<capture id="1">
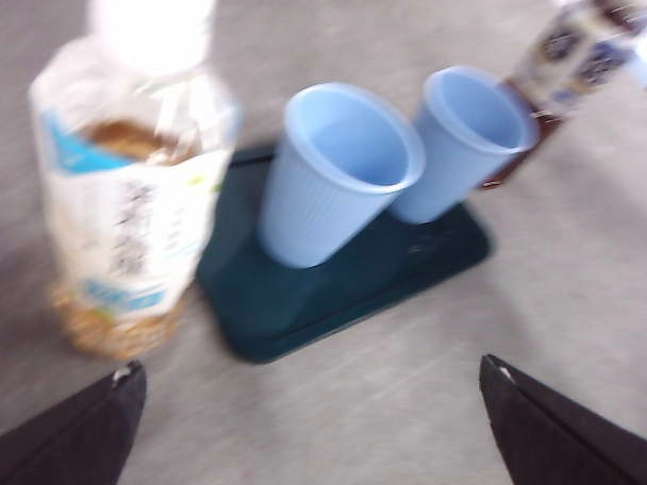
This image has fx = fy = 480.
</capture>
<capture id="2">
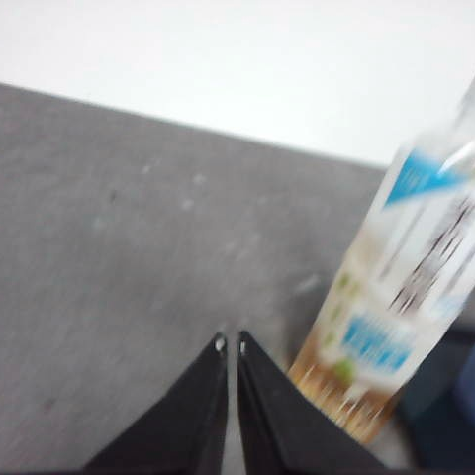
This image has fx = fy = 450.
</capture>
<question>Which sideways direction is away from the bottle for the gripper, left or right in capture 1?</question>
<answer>left</answer>
